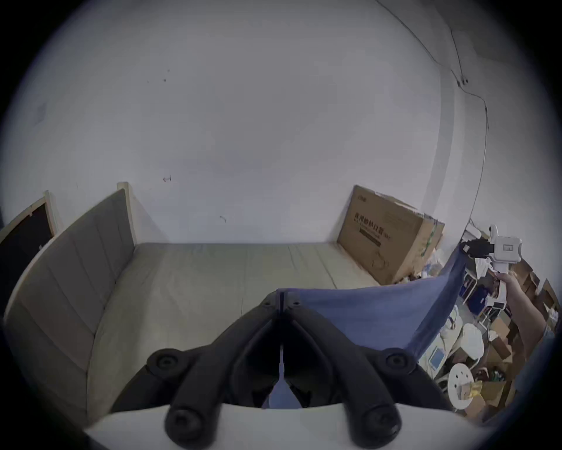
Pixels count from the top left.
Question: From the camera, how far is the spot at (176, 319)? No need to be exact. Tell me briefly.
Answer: 48 centimeters, roughly.

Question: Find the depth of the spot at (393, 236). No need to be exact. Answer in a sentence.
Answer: The spot at (393, 236) sits about 87 centimeters away.

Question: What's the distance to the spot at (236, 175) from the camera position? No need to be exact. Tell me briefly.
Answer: About 87 centimeters from the camera.

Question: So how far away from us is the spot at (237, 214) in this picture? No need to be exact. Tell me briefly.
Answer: 98 centimeters, roughly.

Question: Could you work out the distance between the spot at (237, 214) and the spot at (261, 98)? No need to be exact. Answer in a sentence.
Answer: It's about 68 centimeters.

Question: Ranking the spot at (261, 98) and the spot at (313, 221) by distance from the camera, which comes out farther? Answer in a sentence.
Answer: The farther one is the spot at (313, 221).

